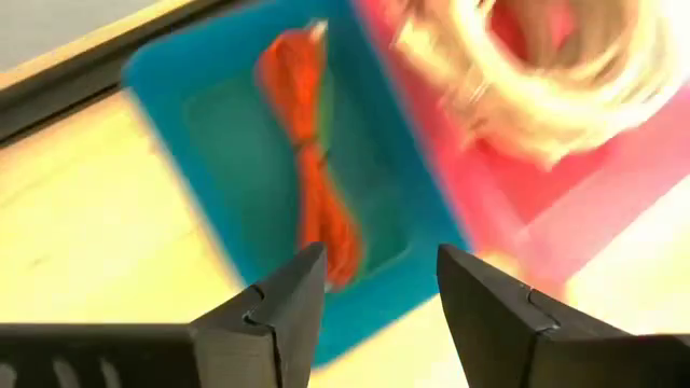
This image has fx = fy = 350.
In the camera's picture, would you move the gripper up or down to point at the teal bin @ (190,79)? up
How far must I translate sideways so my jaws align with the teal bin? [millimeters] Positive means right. -106
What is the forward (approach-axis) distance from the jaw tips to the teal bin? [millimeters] 125
